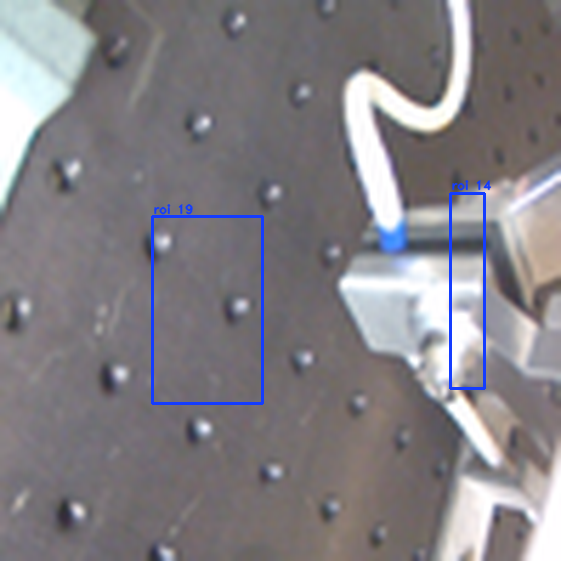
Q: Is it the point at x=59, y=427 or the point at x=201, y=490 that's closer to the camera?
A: The point at x=59, y=427
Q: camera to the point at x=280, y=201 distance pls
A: 6.2 in
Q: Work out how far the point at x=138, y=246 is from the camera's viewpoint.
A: 5.2 in
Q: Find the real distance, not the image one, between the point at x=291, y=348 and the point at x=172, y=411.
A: 1.5 in
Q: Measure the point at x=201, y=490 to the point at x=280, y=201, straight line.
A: 2.4 in
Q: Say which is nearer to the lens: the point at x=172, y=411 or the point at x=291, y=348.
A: The point at x=172, y=411
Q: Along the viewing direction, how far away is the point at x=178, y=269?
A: 5.4 in
